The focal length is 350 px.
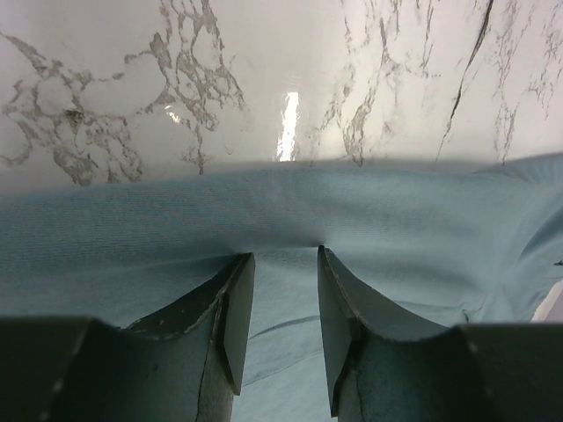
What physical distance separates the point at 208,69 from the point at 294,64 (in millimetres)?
34

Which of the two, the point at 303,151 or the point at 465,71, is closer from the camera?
the point at 303,151

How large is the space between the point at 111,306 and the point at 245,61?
0.102 m

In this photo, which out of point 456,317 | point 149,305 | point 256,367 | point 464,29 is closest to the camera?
point 149,305

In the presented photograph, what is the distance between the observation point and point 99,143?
10.2 centimetres

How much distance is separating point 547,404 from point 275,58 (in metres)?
0.120

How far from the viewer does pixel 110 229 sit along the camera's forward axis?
11.3 cm

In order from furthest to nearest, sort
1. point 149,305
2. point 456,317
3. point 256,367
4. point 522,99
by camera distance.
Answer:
point 456,317 → point 522,99 → point 256,367 → point 149,305

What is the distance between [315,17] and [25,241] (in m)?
0.120

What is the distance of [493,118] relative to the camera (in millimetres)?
220

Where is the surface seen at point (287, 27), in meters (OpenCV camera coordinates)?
(0.000, -0.064, 0.119)

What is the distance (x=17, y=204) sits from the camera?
97mm

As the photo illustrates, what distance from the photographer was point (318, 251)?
150 mm

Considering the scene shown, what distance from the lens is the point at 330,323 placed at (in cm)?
10.2

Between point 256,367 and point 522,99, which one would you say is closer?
point 256,367

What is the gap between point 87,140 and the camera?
10.0 cm

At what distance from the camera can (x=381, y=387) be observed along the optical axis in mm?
57

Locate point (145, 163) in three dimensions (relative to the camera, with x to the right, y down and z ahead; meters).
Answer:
(-0.046, -0.016, 0.112)

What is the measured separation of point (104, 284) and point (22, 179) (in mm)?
46

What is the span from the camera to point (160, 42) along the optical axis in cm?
10.0

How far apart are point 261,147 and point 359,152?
0.178 feet

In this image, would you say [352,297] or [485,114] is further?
[485,114]

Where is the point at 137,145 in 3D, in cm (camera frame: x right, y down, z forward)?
(-4.7, -2.1, 10.9)
